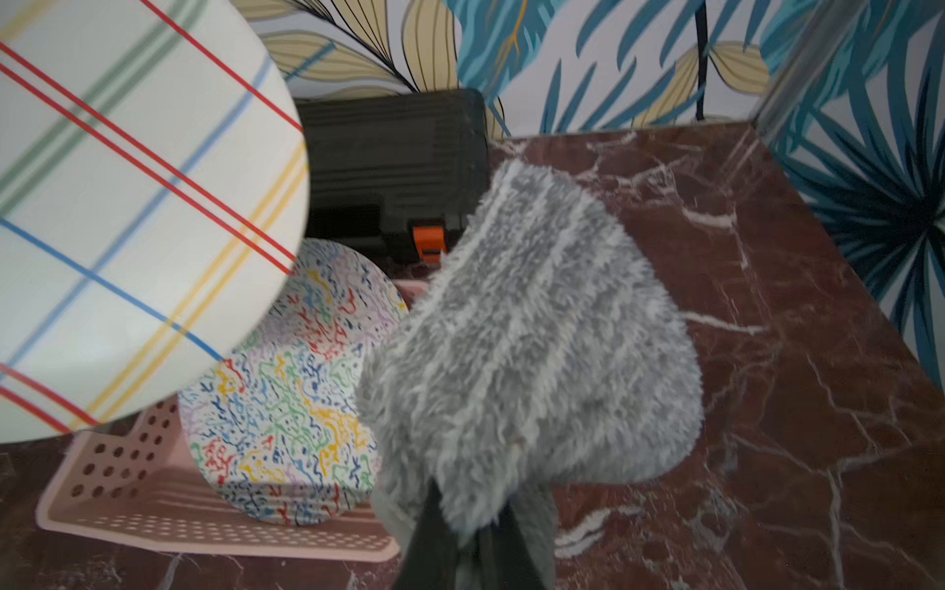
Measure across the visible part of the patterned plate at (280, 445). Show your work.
Real span ~ 24.8 cm
Edges: (227, 500), (398, 293)
Span in the image = sqrt((398 - 227)**2 + (500 - 293)**2) = 268 px
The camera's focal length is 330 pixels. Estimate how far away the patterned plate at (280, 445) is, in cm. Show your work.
Distance = focal length * real span / span in the image = 330 * 24.8 / 268 = 30.5 cm
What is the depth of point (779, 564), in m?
0.27
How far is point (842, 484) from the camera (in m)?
0.29
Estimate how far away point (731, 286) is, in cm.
39.1
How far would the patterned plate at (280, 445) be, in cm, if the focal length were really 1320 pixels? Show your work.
Distance = focal length * real span / span in the image = 1320 * 24.8 / 268 = 122.1 cm
